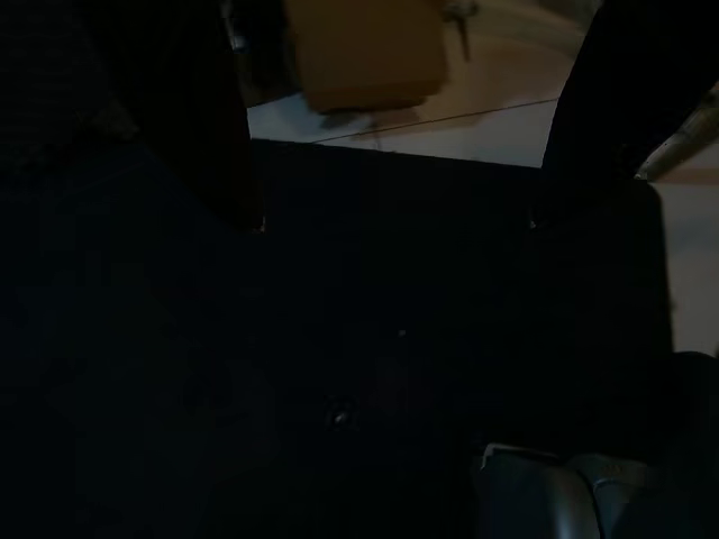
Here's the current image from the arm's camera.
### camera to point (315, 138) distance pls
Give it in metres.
About 0.841 m.

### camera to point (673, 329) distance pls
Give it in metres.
About 0.590 m.

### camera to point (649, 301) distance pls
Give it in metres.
About 0.608 m.

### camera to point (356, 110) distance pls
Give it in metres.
About 0.844 m.

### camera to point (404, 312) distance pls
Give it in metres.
About 0.592 m.

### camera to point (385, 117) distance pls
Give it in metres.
About 0.848 m.

